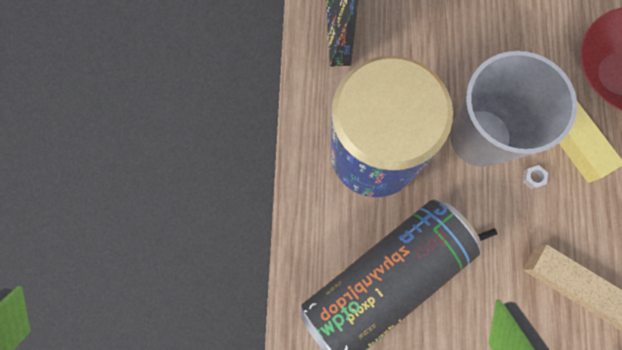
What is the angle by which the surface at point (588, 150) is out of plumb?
89°

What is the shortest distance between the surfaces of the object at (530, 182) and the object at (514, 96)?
1.7 cm

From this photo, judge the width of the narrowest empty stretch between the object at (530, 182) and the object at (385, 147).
8.5 cm

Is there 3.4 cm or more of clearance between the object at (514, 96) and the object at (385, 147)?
No

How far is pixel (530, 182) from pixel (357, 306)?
17.6 cm

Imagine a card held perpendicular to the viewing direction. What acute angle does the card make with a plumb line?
78°

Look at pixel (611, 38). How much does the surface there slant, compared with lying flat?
42°

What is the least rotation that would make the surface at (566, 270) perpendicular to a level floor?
90°

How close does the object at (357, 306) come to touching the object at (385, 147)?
2.0 cm

